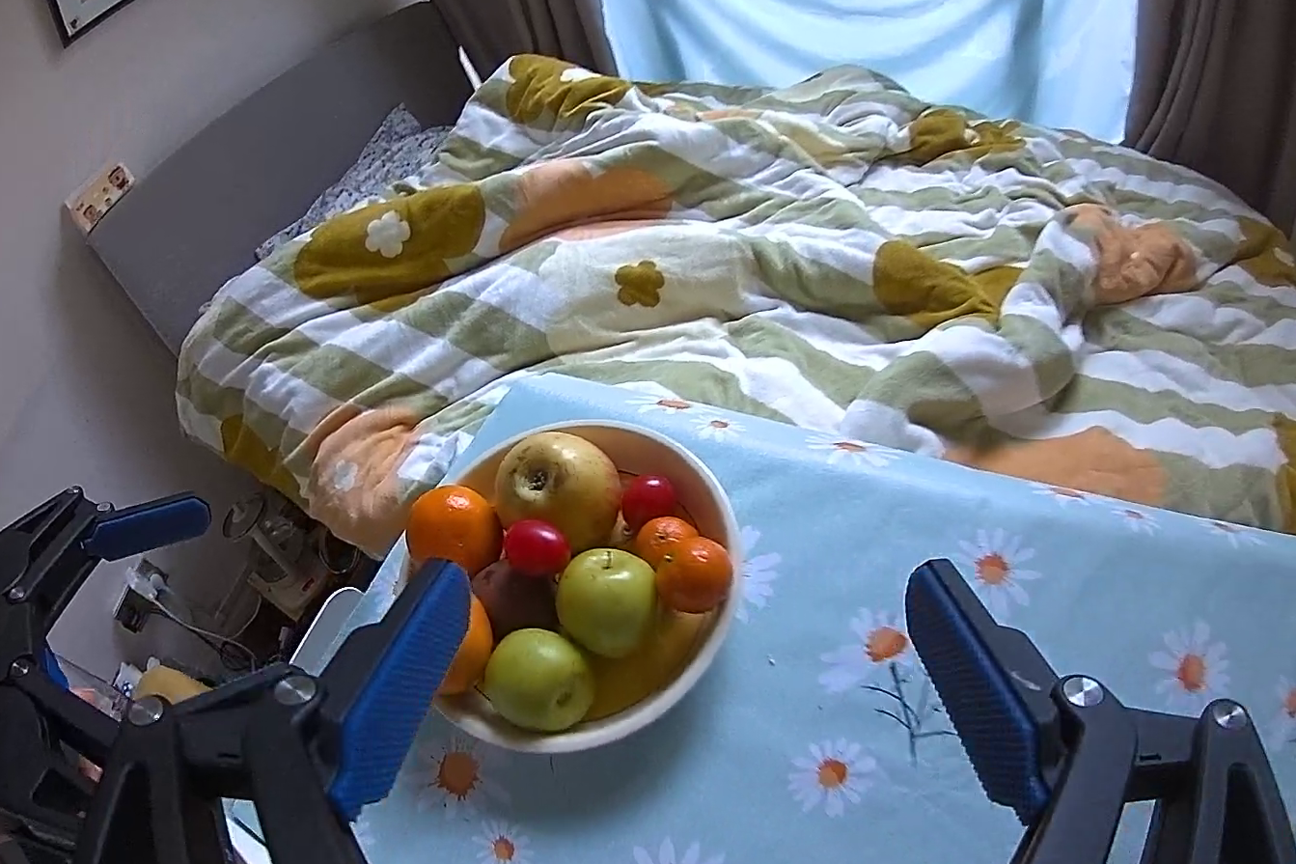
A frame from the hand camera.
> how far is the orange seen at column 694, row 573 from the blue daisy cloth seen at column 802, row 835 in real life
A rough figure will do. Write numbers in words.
Fourteen centimetres.
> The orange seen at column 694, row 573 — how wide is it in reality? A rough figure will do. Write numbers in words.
Four centimetres.
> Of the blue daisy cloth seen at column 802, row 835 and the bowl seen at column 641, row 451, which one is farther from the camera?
The bowl.
